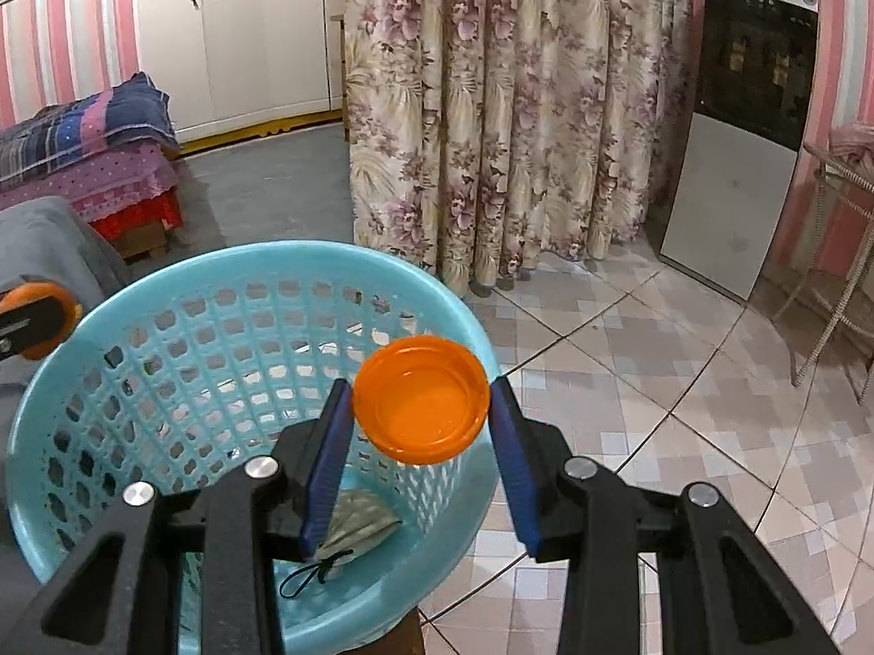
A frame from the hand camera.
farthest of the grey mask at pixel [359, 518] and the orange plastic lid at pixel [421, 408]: The grey mask.
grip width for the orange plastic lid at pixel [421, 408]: 4.0 cm.
